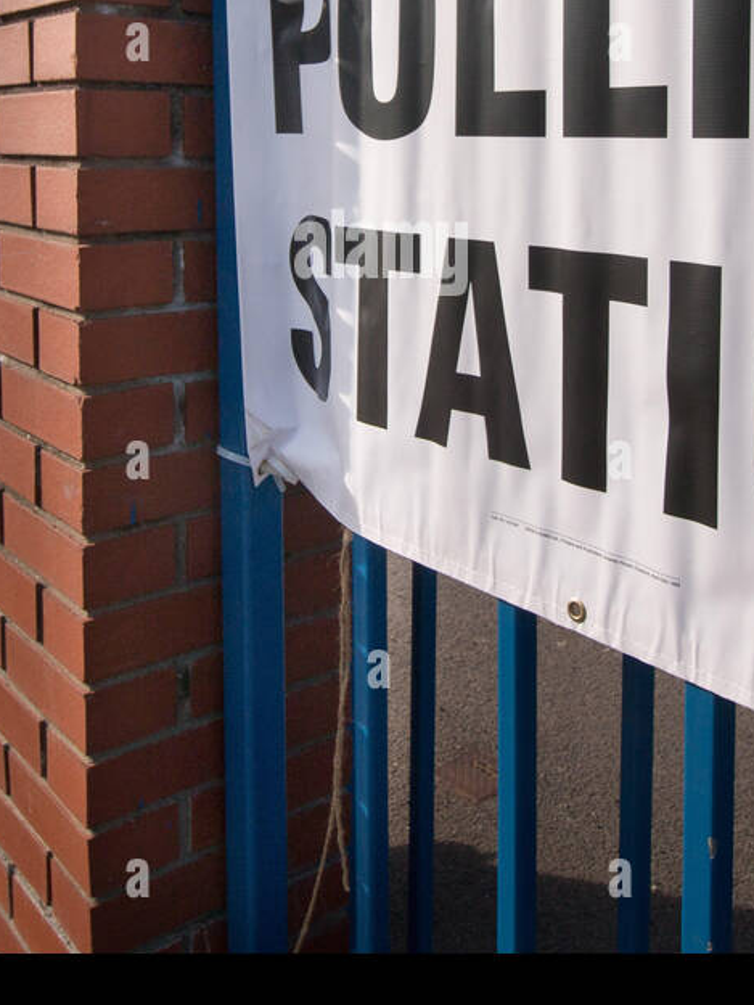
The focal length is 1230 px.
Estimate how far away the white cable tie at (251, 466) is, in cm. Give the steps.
Edge pixels: (217, 456), (295, 480)
Physical size ≈ 10.9 cm
Apparent size = √((295 − 217)² + (480 − 456)²) = 82 px
Distance from the camera = focal length × physical size / apparent size = 1230 × 10.9 / 82 = 163.5 cm
